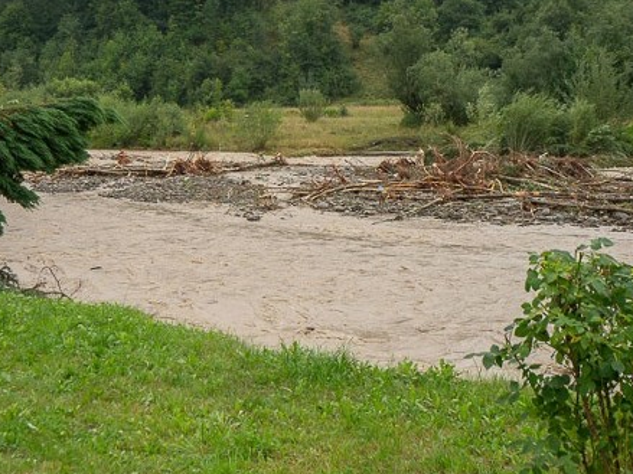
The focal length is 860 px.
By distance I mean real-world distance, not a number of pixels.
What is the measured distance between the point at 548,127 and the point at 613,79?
4.80 m

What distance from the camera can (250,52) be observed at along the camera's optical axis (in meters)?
65.6

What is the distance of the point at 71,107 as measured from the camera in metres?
13.3

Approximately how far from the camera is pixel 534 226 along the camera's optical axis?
61.8ft

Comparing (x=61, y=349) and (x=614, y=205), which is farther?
(x=614, y=205)

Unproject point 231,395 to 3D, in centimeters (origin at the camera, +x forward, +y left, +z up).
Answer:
(630, 62, -114)

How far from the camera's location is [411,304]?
40.5 ft

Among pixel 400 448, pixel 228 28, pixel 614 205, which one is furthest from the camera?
pixel 228 28

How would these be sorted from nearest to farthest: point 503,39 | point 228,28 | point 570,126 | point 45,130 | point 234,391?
point 234,391 < point 45,130 < point 570,126 < point 503,39 < point 228,28

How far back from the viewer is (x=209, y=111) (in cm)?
4179

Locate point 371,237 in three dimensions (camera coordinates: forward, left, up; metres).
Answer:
(18.13, -1.11, 0.01)

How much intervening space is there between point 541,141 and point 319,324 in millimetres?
21775

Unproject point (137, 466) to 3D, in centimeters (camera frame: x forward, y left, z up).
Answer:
(472, 98, -125)

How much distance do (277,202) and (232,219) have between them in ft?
9.20

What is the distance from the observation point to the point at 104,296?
42.0ft

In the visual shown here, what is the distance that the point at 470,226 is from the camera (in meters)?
19.1

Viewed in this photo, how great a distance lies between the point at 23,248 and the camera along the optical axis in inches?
665

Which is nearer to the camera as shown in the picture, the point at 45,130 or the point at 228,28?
the point at 45,130

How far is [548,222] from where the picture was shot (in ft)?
63.4

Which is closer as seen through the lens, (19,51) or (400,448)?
(400,448)

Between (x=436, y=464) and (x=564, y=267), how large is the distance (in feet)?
6.77

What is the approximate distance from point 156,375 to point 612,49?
3675 centimetres

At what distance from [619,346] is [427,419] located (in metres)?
2.70
